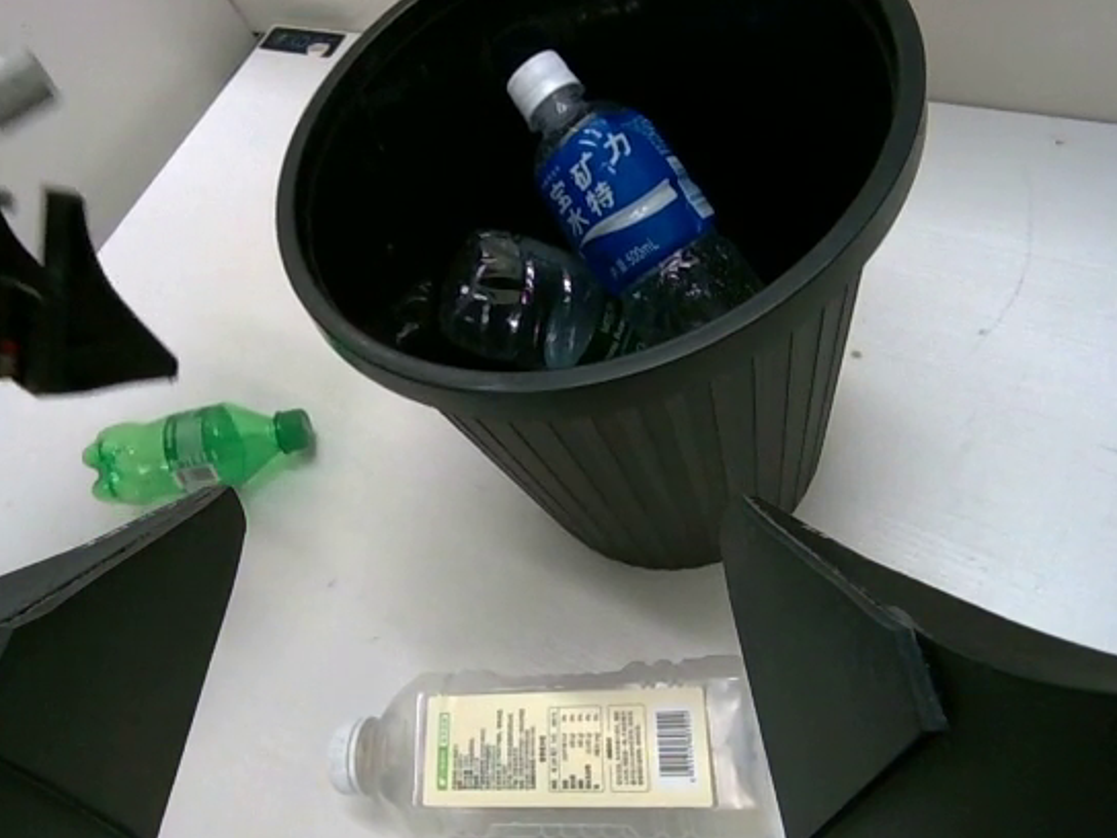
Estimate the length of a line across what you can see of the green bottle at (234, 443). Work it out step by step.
True size: about 15.4 cm
Edges: (97, 471), (311, 428)
Size in the image = sqrt((311 - 97)^2 + (471 - 428)^2) = 218 px
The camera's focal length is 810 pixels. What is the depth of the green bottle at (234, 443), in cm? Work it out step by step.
Depth = focal length * true size / size in the image = 810 * 15.4 / 218 = 57.2 cm
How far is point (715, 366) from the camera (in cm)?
23.9
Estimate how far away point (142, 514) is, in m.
0.636
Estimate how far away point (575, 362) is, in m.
0.415
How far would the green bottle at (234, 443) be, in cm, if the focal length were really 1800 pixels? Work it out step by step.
Depth = focal length * true size / size in the image = 1800 * 15.4 / 218 = 127.2 cm
